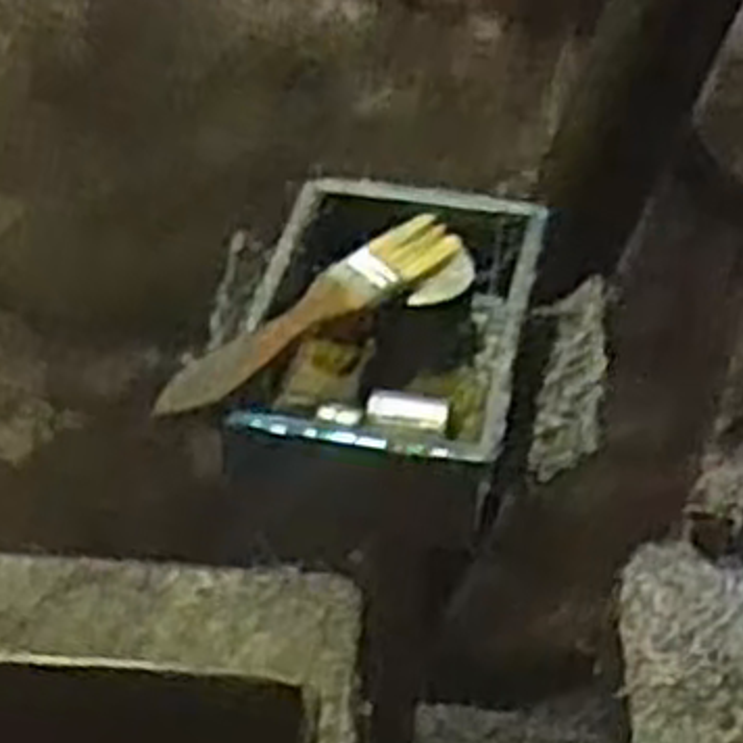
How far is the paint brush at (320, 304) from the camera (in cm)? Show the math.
Opposite edges: (154, 402), (466, 251)
Real size across the view ≈ 12.2 cm
Size in the image = √((466 - 154)² + (402 - 251)²) = 347 px
Focal length ≈ 1540 px
Depth = focal length × real size / size in the image = 1540 × 12.2 / 347 = 54.1 cm
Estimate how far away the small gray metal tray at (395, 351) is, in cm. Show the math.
Opposite edges: (356, 178), (296, 482)
Real size across the view ≈ 11.5 cm
Size in the image = √((356 - 296)² + (482 - 178)²) = 310 px
Depth = focal length × real size / size in the image = 1540 × 11.5 / 310 = 57.1 cm
